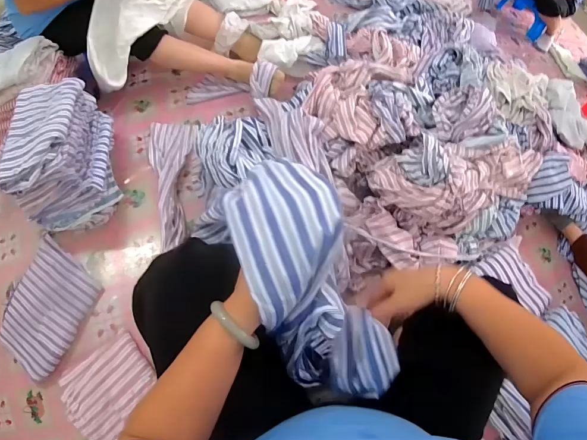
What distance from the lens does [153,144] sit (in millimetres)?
995

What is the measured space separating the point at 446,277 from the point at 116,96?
114.5 centimetres

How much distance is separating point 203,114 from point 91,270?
0.574 metres

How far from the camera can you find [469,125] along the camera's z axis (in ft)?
2.895

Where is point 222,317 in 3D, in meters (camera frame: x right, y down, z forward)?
(-0.077, 0.101, 0.370)

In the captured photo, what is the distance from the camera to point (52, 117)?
0.695 metres

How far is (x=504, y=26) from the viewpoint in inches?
65.97

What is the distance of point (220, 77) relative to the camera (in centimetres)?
108.1

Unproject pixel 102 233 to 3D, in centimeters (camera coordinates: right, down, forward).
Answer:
(-51.8, 3.1, 88.7)

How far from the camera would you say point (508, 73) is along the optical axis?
3.349 ft

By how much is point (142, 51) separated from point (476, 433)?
1.240 meters

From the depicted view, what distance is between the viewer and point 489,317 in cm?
36.7

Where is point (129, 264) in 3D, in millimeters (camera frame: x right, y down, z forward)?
(-420, 107, 859)

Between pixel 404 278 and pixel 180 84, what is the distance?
1.023 meters

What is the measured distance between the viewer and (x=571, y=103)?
1033mm

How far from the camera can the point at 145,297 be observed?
441 mm

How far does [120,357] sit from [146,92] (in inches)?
32.00

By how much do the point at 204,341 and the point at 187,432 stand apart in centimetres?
10.4
